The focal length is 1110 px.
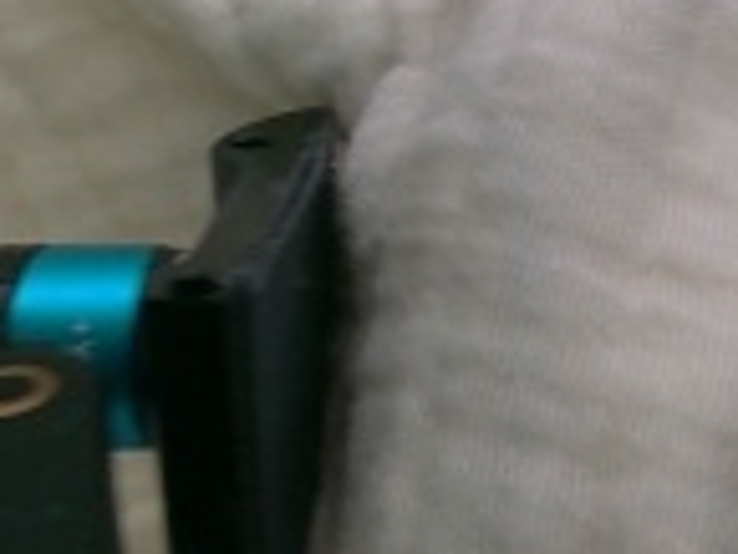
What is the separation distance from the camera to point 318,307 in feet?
0.291

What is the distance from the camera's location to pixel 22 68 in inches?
4.83

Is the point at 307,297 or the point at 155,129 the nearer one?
the point at 307,297

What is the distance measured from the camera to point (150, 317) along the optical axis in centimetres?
7.5

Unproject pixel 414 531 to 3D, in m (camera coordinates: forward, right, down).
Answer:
(0.081, 0.003, 0.018)

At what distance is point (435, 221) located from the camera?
88 millimetres

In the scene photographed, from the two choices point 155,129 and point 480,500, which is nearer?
point 480,500

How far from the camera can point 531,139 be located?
87 mm

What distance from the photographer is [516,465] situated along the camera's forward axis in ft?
0.260

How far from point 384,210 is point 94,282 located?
2.3cm

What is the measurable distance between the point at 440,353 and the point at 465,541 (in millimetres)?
14

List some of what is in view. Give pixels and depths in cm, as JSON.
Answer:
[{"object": "cloth", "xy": [562, 48], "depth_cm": 8.9}]

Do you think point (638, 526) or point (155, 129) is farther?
point (155, 129)

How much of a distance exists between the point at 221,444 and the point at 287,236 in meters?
0.016

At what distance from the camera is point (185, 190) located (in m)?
0.127

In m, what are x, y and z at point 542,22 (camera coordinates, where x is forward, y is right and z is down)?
(0.091, 0.015, -0.021)

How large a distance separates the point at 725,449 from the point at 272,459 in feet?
0.105

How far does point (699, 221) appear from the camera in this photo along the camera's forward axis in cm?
8.5
